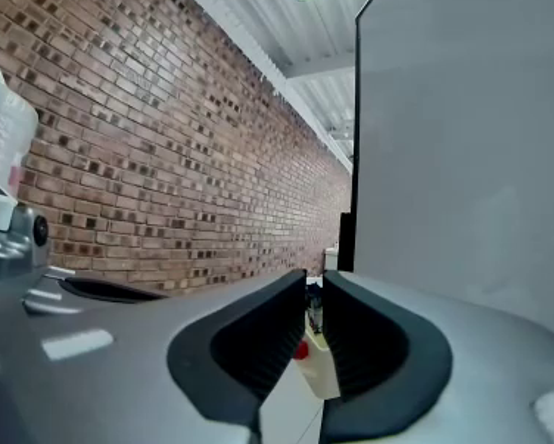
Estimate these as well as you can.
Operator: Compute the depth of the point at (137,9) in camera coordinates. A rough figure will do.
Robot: 79 cm.
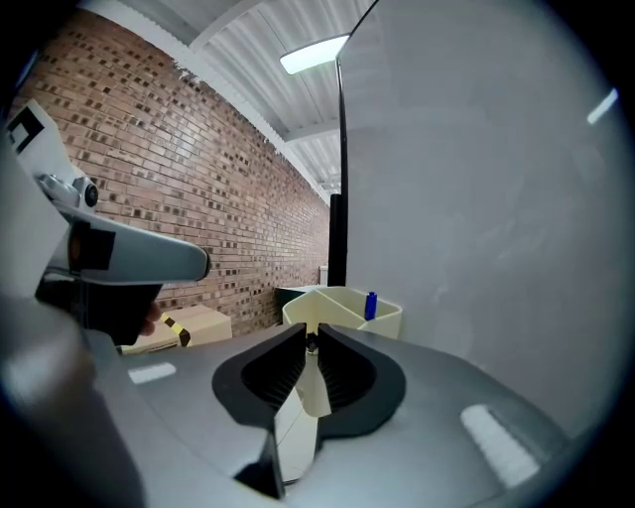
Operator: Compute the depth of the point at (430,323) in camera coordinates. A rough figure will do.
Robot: 11 cm.
